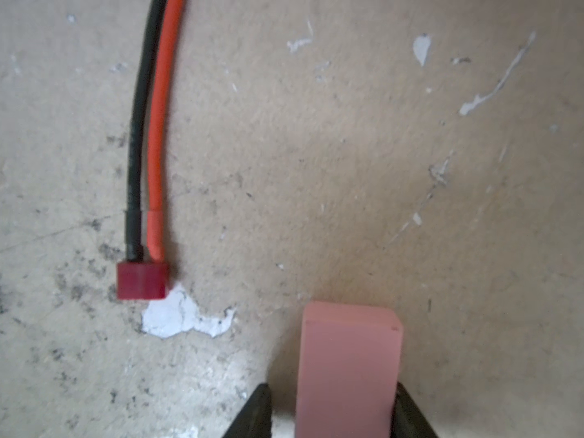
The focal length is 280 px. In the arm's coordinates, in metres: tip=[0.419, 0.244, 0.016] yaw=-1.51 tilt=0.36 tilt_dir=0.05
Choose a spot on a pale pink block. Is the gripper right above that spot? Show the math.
Pale pink block: at (351, 337)
Spot straight below the gripper: (324, 401)
Offset right in the picture ~ 0.008 m
Offset up in the picture ~ 0.028 m
Picture right, in the arm's axes = (cos(yaw), sin(yaw)) = (cos(-1.51), sin(-1.51)) = (0.061, -0.998)
Picture up, in the arm's axes = (-sin(yaw), cos(yaw)) = (0.998, 0.061)
Move = offset right * picture right + offset up * picture up = 0.008 * (0.061, -0.998) + 0.028 * (0.998, 0.061) = (0.028, -0.006) m
Target = tip + move = (0.419, 0.244) + (0.028, -0.006) = (0.447, 0.238) m
Distance to move = sqrt(0.028**2 + (-0.006)**2) = 0.029 m
Lined up (within 0.02 m)? 0.029 >= 0.02, so no
